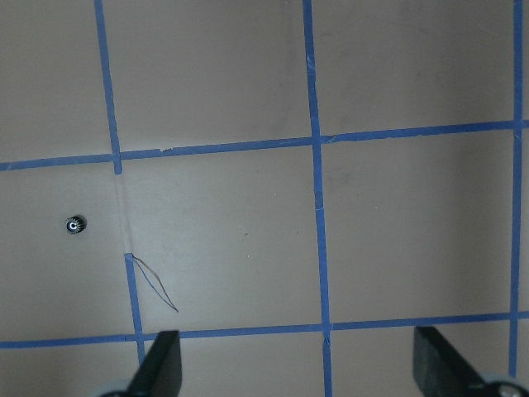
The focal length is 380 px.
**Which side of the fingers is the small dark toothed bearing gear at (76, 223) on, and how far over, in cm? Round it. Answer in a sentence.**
To line the gripper up with the small dark toothed bearing gear at (76, 223), it needs to move 25 centimeters left.

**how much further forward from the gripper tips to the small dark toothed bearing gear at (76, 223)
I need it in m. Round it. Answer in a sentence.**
Along the gripper's pointing direction, the small dark toothed bearing gear at (76, 223) lies ahead of the fingertips by 0.33 meters.

